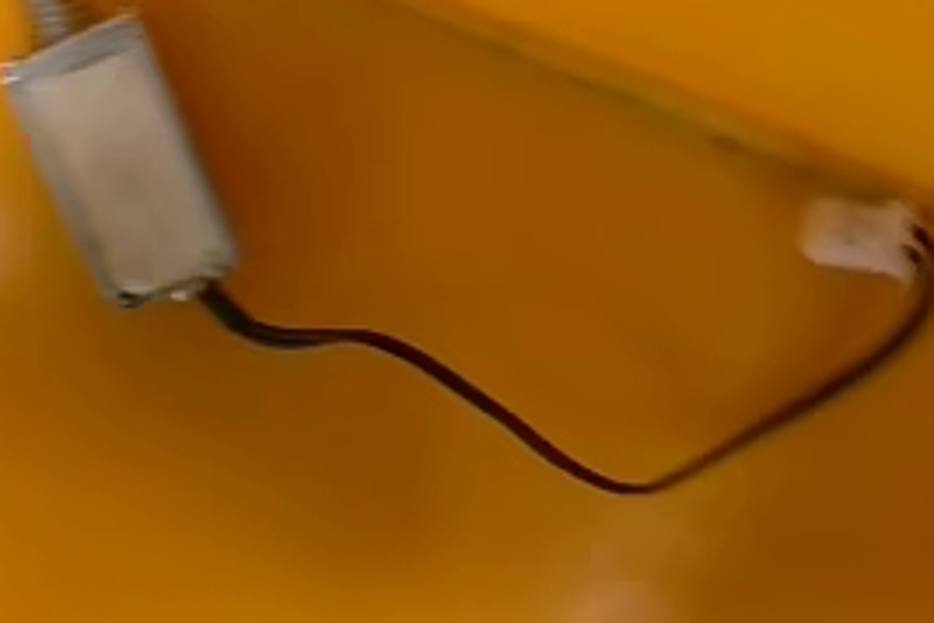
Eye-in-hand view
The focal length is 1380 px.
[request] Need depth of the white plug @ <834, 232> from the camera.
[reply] ~0.117 m.
